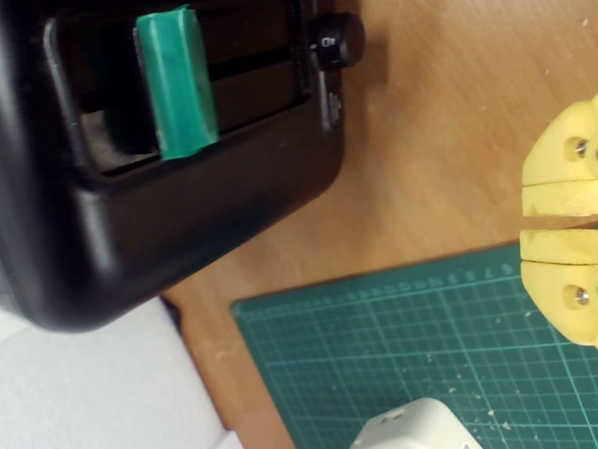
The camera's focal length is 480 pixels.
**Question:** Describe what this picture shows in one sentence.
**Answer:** A black toaster-like appliance with a green piece across its slot sits on a wooden surface near a green gridded mat, with yellow gripper jaws at the right edge.

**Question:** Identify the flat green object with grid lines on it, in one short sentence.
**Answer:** It is a cutting mat.

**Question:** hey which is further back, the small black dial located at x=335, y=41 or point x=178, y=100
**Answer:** the small black dial located at x=335, y=41

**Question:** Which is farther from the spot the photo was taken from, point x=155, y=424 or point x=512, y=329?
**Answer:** point x=155, y=424

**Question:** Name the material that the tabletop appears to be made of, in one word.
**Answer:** Wood

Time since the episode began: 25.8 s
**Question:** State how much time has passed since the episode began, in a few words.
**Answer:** 25.8 seconds

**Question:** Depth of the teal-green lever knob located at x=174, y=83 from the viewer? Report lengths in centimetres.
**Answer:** 20.8 cm

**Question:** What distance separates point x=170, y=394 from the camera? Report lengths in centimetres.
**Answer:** 65.8 cm

